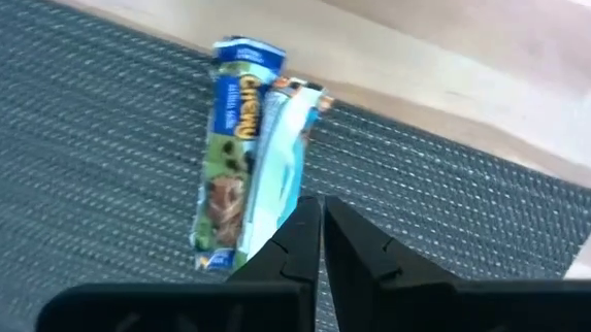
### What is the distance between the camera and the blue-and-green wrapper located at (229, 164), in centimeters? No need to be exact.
18

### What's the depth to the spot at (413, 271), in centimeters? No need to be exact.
6

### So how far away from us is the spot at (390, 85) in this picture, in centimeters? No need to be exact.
19

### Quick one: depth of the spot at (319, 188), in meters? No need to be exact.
0.21

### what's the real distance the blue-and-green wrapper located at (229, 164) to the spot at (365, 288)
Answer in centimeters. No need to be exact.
13

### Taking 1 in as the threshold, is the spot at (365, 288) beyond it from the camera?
Yes

